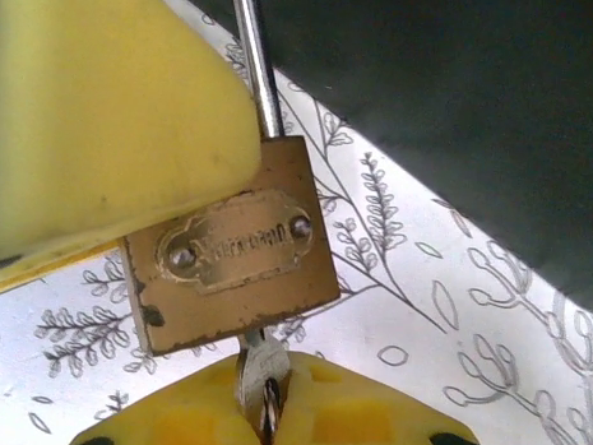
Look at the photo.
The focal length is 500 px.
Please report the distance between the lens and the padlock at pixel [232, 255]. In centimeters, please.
6.5
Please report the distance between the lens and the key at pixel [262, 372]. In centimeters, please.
7.9
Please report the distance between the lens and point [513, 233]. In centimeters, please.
11.8
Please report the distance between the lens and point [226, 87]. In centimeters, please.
6.2
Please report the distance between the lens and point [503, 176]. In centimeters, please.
10.4
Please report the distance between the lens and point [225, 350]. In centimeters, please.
11.1
